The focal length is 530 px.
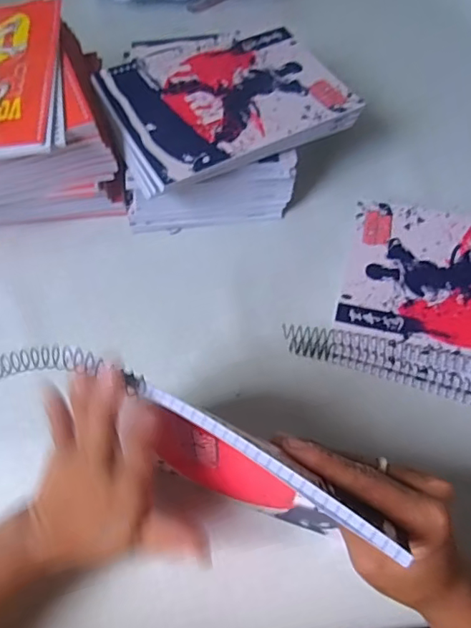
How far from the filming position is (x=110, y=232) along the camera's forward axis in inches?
20.02

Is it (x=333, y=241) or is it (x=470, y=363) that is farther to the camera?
(x=333, y=241)

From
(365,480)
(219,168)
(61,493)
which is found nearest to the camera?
(365,480)

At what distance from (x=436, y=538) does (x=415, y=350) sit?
17.5cm

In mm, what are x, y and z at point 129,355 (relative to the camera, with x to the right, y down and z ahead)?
(-90, 36, 436)

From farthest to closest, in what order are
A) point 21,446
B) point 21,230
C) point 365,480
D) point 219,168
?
point 21,230 > point 219,168 > point 21,446 > point 365,480

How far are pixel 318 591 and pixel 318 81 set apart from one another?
1.402ft

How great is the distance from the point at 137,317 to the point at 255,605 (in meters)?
0.25

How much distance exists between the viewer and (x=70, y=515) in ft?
0.99

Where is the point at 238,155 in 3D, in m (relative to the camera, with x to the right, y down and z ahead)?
(0.001, -0.130, 0.454)

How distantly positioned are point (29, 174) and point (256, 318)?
0.742 feet

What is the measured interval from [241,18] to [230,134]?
0.32 m

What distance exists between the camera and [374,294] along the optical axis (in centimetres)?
43.8

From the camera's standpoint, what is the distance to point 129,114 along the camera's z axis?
1.557ft

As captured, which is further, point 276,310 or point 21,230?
point 21,230

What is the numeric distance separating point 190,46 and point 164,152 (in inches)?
5.34

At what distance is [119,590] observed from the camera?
0.34 metres

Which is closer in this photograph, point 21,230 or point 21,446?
point 21,446

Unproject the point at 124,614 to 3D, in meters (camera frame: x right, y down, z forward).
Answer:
(-0.074, 0.201, 0.331)

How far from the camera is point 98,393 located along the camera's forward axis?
0.26 m

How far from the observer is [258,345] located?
0.44 meters

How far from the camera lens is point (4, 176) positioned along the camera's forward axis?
0.43 metres

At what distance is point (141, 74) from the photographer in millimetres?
493
